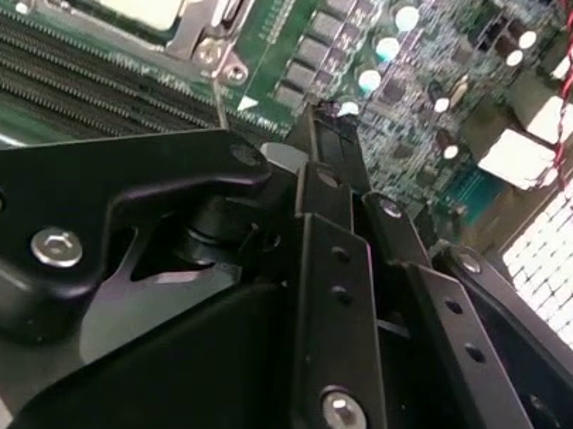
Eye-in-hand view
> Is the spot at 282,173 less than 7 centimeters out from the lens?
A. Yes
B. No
B
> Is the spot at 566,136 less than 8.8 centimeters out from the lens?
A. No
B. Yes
A
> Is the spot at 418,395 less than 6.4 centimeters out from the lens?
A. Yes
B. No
B
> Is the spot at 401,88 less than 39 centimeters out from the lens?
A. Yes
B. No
A
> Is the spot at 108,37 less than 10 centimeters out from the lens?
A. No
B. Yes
A
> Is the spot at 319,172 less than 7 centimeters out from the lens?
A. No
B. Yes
A
